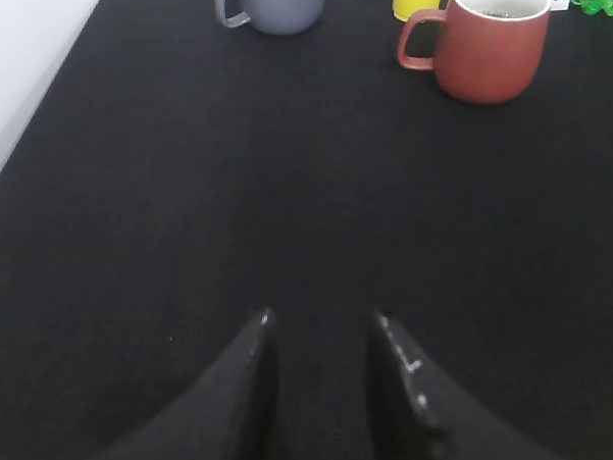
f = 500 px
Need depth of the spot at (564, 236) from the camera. 34.2 cm
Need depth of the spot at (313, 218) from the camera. 35.7 cm
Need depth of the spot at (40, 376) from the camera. 29.0 cm
